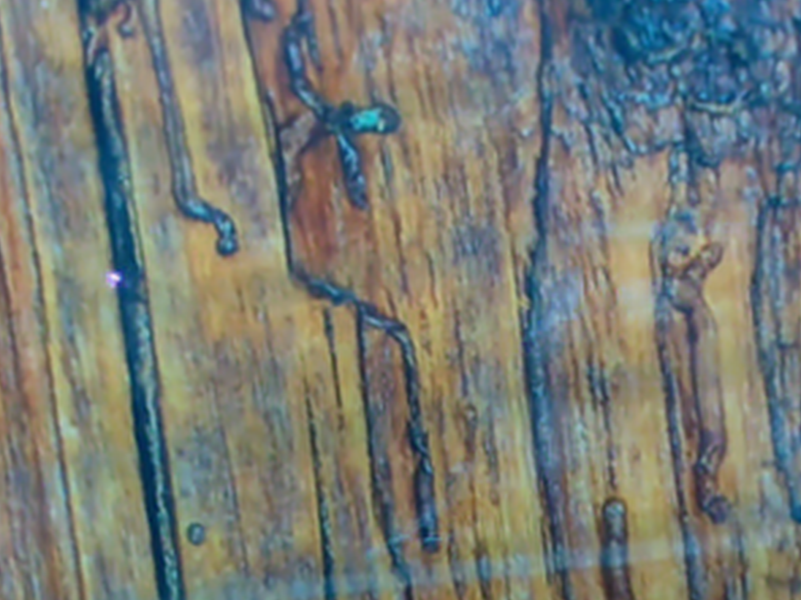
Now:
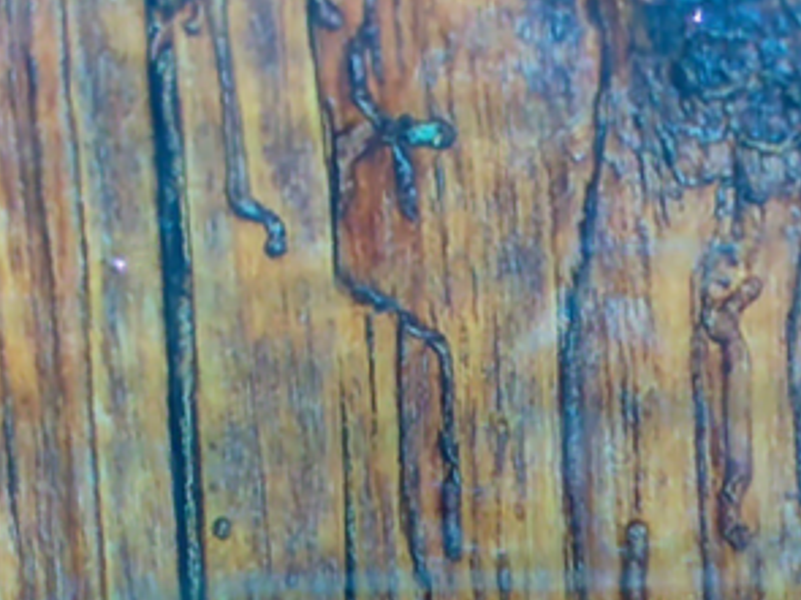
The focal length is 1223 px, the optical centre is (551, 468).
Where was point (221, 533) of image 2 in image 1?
[195, 539]
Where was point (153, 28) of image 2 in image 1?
[87, 33]
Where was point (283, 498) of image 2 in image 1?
[255, 499]
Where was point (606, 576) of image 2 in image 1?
[586, 557]
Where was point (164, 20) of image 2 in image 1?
[97, 24]
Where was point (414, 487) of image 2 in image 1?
[385, 479]
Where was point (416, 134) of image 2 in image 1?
[360, 121]
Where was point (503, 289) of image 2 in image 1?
[460, 272]
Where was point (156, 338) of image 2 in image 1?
[115, 346]
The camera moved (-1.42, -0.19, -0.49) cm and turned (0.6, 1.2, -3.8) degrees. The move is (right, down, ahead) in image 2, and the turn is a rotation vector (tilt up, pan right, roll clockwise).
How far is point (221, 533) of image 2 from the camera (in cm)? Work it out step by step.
Same point in image 1: (195, 539)
Lens distortion: small
Without the rotation = (195, 539) rotated by (-0.6, -1.2, 3.8) degrees = (162, 528)
Parallax in x = 162 - 221 = -59 px
Pixels from centre = 162 - 551 = -389 px
Depth = (focal length · move right - pixels from centre · move ahead) / parallax = (1223 · (-1.42) - (-389) · (-0.49)) / (-59) = (-1736.66 - 190.61) / (-59) = -1927.27 / (-59) = 32.7 cm
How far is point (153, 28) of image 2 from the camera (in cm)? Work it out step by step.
Same point in image 1: (87, 33)
Lens distortion: small
Without the rotation = (87, 33) rotated by (-0.6, -1.2, 3.8) degrees = (89, 13)
Parallax in x = 89 - 153 = -64 px
Pixels from centre = 89 - 551 = -462 px
Depth = (focal length · move right - pixels from centre · move ahead) / parallax = (1223 · (-1.42) - (-462) · (-0.49)) / (-64) = (-1736.66 - 226.38) / (-64) = -1963.04 / (-64) = 30.7 cm
